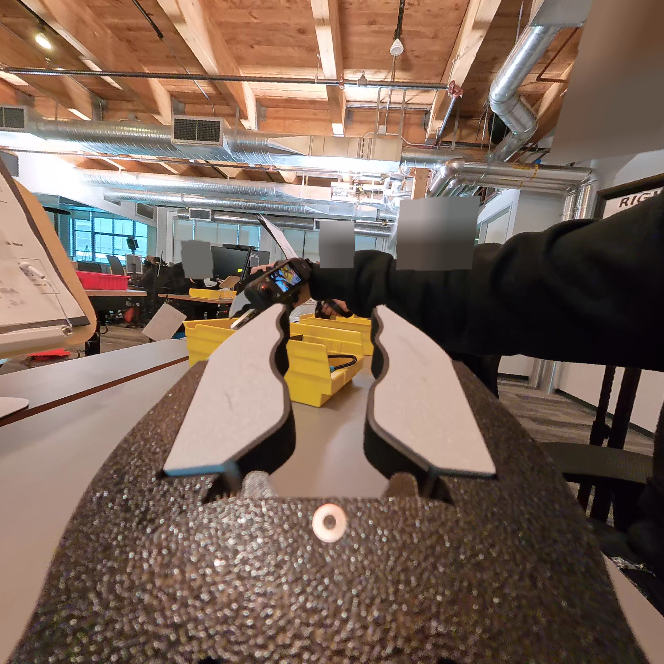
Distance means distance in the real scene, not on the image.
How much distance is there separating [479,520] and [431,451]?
0.61 inches

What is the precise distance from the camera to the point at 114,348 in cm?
328.2

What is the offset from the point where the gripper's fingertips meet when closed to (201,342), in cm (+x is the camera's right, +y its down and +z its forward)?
(-23.0, 2.9, 35.0)

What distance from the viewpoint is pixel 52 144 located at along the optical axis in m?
3.959

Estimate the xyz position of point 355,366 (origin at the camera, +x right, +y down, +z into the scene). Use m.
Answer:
(0.045, 0.067, 0.536)

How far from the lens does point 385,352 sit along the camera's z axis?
9.6 cm

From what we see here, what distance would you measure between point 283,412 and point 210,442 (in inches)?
0.72

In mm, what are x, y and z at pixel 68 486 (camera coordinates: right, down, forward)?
(-217, 127, 230)

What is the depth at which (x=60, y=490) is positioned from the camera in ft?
0.735

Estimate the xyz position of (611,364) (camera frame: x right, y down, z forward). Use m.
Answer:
(0.337, 0.039, 0.336)

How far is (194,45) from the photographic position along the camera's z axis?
8.517 feet

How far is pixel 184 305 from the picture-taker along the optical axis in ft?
11.181

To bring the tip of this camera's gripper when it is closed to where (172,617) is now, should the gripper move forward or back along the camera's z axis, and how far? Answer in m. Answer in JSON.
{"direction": "back", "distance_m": 0.104}

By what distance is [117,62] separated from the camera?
10.144 ft

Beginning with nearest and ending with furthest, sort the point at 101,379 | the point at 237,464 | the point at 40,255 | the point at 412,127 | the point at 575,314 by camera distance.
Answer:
the point at 237,464, the point at 575,314, the point at 40,255, the point at 101,379, the point at 412,127

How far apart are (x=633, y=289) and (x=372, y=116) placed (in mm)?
4590

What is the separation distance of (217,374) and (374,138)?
13.781 ft

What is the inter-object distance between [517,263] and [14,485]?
1.823 ft

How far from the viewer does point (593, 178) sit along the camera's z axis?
3.082 metres

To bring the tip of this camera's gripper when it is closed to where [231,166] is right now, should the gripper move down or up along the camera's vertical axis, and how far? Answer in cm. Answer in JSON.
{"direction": "up", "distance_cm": 286.4}

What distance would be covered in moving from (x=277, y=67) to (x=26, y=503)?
4.413 meters

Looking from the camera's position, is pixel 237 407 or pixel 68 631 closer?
pixel 68 631

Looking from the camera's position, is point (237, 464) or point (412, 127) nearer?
point (237, 464)

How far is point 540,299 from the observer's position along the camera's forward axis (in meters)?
0.341

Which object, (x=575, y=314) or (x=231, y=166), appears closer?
(x=575, y=314)

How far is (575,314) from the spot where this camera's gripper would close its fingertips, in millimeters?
329

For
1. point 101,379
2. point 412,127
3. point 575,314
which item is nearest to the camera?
point 575,314
